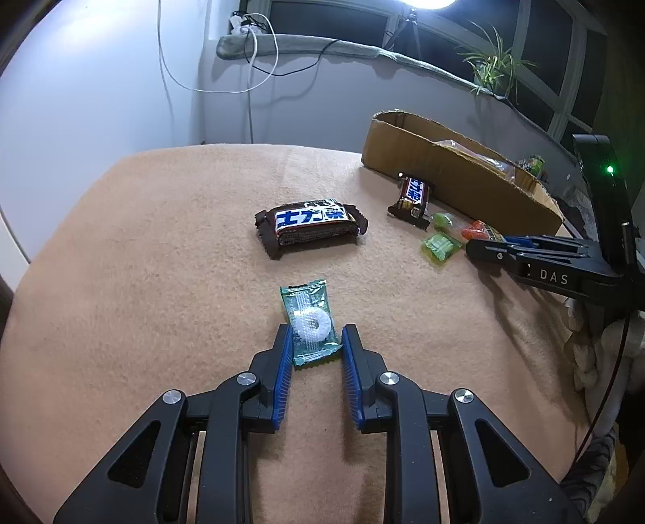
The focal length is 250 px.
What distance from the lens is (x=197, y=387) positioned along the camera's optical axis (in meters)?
0.096

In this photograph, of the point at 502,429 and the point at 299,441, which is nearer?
the point at 502,429

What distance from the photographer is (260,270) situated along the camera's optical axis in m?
0.151

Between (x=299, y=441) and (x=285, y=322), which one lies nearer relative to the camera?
(x=299, y=441)

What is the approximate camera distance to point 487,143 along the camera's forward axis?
2.089 feet

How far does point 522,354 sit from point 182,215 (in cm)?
28.6

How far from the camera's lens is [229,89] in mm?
513

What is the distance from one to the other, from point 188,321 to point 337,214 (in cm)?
11.9

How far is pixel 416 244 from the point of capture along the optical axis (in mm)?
191

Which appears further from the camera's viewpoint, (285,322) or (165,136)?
(165,136)

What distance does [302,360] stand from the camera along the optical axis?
0.112 meters

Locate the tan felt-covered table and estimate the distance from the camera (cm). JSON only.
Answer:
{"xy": [161, 250], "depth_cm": 14.9}

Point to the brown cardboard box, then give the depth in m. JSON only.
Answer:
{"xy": [456, 181], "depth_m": 0.221}

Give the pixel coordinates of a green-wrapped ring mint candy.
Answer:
(309, 325)

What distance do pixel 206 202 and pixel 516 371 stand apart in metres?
0.274

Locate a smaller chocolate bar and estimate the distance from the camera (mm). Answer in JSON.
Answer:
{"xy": [413, 196], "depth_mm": 208}

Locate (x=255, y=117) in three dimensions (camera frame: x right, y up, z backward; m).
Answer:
(-0.177, 0.420, -0.588)

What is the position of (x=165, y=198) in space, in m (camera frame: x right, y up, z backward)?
(-0.140, 0.063, -0.190)

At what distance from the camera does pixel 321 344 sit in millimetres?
115

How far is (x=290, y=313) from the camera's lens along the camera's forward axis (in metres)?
0.121

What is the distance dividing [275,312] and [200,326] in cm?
4.2
